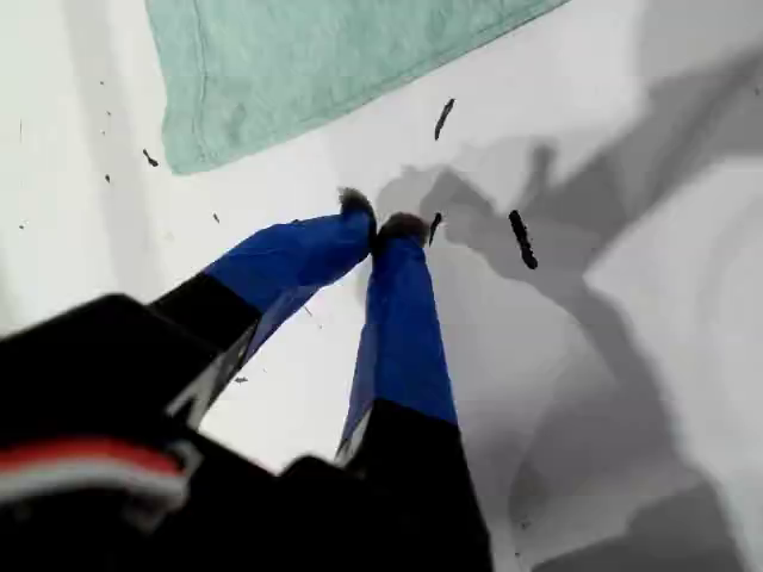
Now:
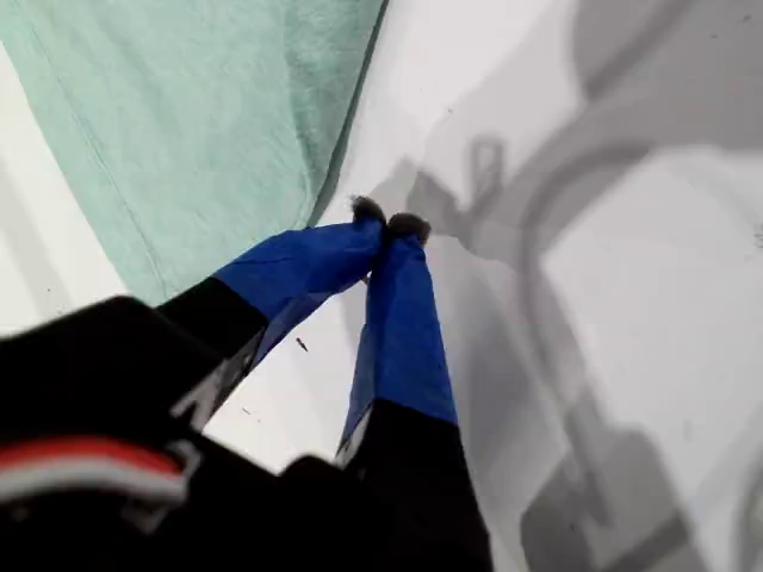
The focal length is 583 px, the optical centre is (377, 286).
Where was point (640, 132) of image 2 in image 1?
out of view
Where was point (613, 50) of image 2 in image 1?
out of view
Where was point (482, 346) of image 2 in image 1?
[629, 389]
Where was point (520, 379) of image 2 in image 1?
[659, 442]
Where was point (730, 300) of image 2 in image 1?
out of view
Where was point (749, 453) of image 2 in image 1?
out of view
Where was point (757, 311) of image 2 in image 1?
out of view
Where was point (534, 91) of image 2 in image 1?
out of view
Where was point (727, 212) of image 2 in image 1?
out of view
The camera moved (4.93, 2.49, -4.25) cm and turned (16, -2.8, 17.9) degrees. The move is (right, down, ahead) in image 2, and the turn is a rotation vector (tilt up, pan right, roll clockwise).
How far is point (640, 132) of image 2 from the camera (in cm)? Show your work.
In image 1: out of view, so can't triangulate
Depth by eye ≈ 13.3 cm
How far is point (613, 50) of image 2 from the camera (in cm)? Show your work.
In image 1: out of view, so can't triangulate
Depth by eye ≈ 13.1 cm
